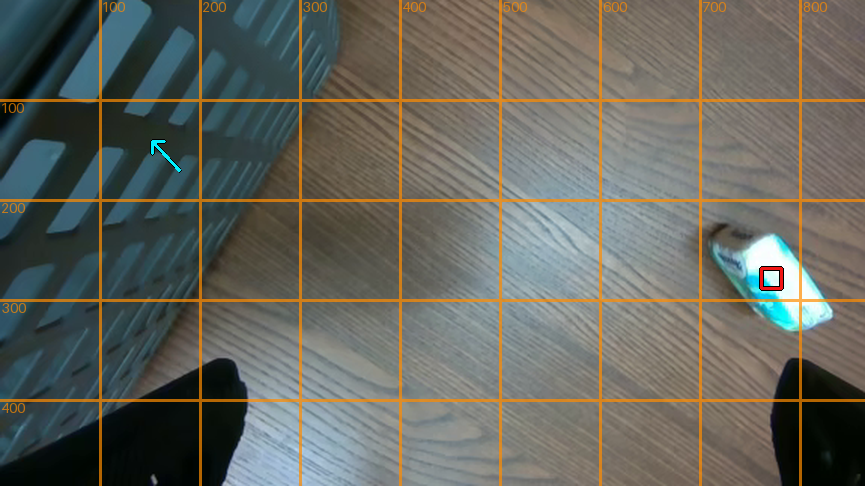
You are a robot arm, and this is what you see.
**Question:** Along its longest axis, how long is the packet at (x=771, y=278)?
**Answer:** roughly 3.5 in

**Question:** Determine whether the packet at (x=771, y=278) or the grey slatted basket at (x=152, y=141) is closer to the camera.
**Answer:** the grey slatted basket

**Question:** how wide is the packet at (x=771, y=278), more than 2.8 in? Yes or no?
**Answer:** no

